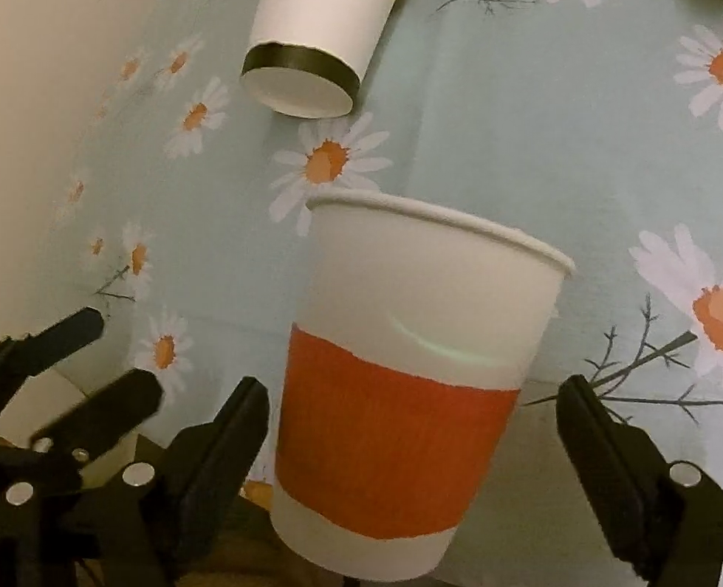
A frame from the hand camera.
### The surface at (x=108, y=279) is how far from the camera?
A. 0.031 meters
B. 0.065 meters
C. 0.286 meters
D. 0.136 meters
C

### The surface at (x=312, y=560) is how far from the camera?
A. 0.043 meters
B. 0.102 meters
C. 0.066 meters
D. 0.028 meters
B

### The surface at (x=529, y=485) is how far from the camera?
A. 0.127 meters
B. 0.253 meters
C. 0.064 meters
A

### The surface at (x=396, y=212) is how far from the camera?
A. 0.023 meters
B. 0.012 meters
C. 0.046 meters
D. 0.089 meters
D

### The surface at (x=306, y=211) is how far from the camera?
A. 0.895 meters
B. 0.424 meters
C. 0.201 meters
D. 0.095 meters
C

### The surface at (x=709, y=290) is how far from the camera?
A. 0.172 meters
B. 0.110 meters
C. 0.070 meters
B

